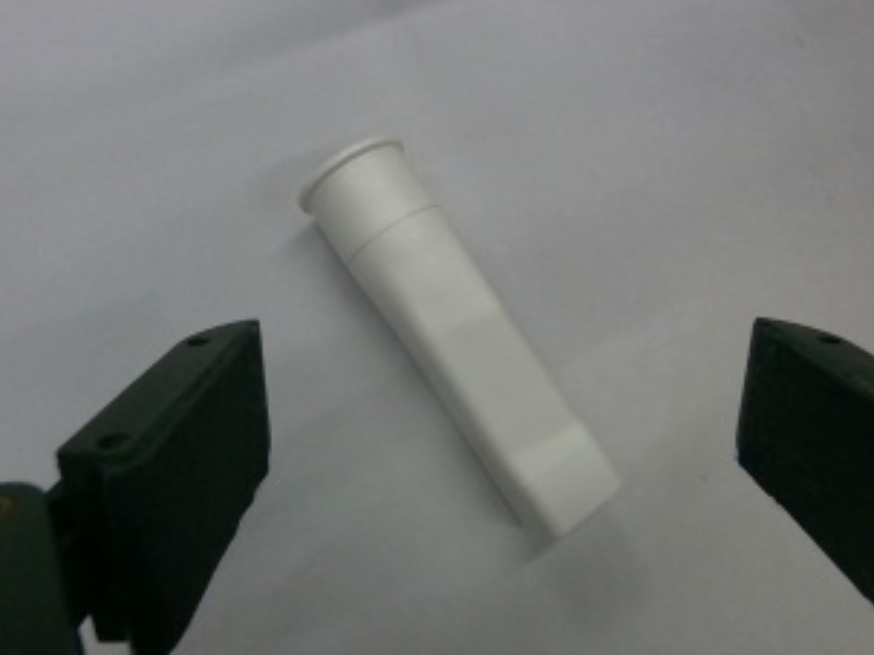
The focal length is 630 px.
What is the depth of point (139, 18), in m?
0.155
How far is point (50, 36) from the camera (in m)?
0.149
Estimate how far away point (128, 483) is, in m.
0.062
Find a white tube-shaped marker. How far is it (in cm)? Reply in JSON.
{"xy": [457, 339], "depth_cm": 12.6}
